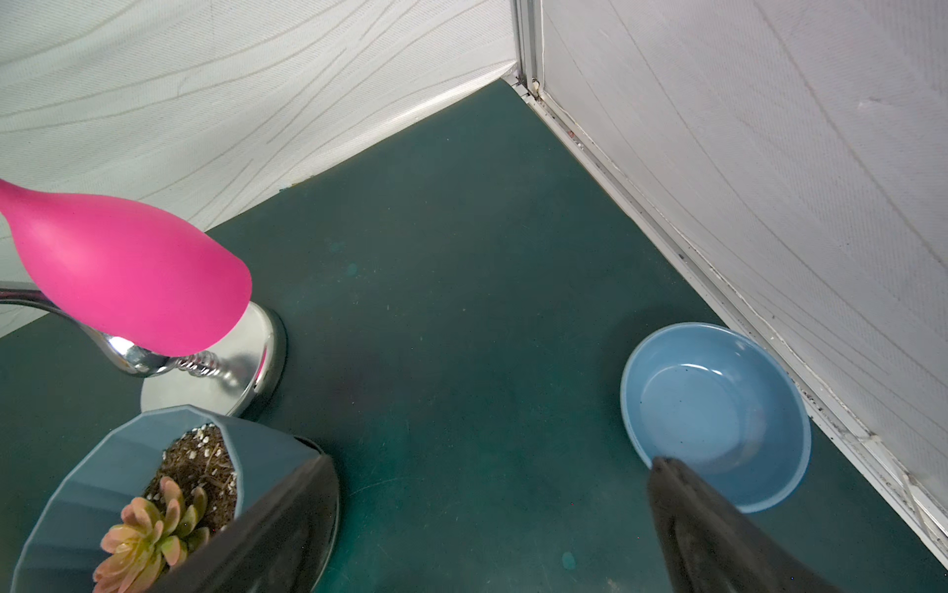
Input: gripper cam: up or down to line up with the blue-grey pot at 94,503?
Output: Down
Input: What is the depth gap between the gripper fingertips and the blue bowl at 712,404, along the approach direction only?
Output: 14.3 centimeters
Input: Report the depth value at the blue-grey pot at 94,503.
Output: 21.6 centimeters
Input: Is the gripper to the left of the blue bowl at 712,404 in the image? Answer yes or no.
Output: Yes
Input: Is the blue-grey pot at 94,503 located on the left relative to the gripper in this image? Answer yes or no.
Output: Yes
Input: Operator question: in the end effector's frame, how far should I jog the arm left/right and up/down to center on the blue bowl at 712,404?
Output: Right: 18.5 centimeters and down: 10.8 centimeters
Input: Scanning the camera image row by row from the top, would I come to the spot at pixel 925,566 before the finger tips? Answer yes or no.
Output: No
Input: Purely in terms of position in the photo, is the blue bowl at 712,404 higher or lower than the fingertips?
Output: Higher
